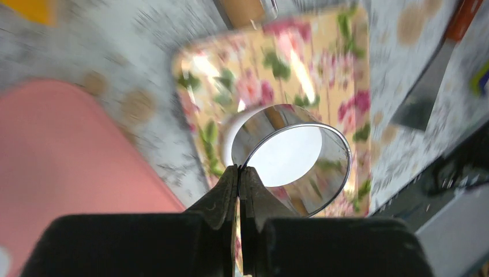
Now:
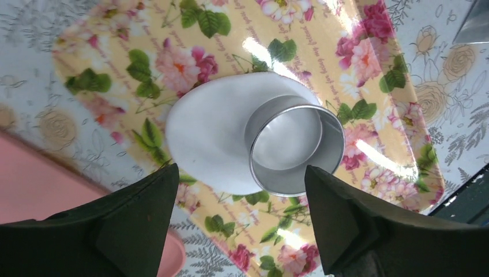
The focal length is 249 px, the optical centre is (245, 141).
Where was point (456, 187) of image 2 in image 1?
[372, 212]
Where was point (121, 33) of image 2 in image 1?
[222, 56]
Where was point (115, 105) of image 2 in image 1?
[195, 103]
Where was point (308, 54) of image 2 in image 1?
[324, 106]
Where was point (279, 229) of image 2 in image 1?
hidden
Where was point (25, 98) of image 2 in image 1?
[123, 75]
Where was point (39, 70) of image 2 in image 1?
[147, 58]
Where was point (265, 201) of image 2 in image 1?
hidden
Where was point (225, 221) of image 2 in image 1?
hidden
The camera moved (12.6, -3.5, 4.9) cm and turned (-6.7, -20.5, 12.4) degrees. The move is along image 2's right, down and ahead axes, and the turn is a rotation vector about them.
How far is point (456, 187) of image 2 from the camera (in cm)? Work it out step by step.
Same point in image 1: (372, 212)
Lens distortion: small
With the camera's turn undone = (372, 212) rotated by (6.7, 20.5, -12.4) degrees = (526, 150)
Disparity in x = 526 - 456 = 70 px
Pixels from centre = 526 - 245 = 281 px
Depth = (focal length × move right - pixels from centre × move ahead) / disparity = (249 × 12.6 - 281 × 4.9) / 70 = (3137.4 - 1376.9) / 70 = 1760.5 / 70 = 25.1 cm
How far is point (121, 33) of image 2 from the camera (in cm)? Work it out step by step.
Same point in image 1: (222, 56)
Lens distortion: small
With the camera's turn undone = (222, 56) rotated by (6.7, 20.5, -12.4) degrees = (290, 17)
Disparity in x = 290 - 121 = 169 px
Pixels from centre = 290 - 245 = 45 px
Depth = (focal length × move right - pixels from centre × move ahead) / disparity = (249 × 12.6 - 45 × 4.9) / 169 = (3137.4 - 220.5) / 169 = 2916.9 / 169 = 17.3 cm
